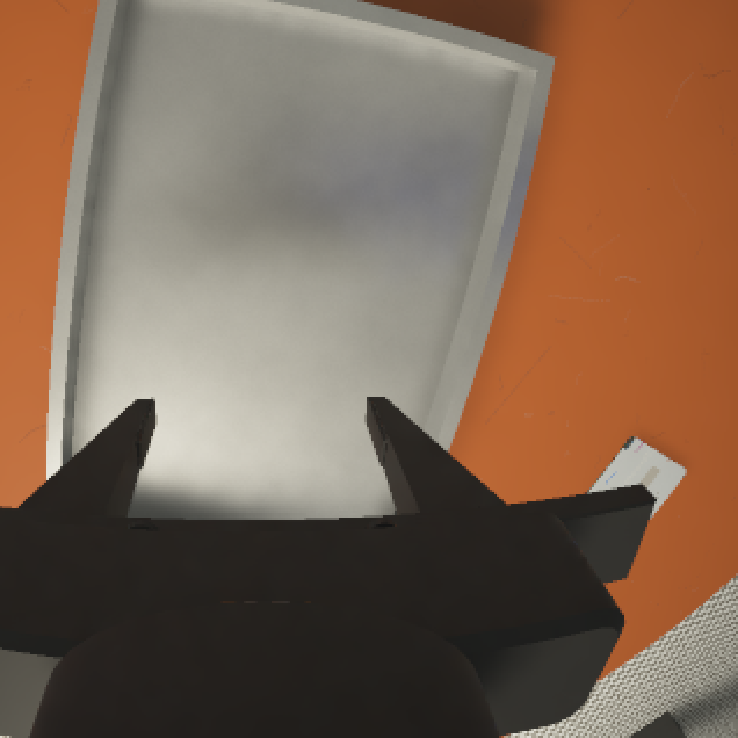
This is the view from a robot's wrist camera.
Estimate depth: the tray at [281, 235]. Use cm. It's about 20.2 cm away.
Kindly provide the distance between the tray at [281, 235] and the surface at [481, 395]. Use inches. About 4.1 in, straight-line.
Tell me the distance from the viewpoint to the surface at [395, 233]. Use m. 0.209 m.
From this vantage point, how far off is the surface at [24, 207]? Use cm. Around 18.4 cm.
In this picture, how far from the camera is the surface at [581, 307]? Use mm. Maybe 238 mm.
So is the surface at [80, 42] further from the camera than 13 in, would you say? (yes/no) No.
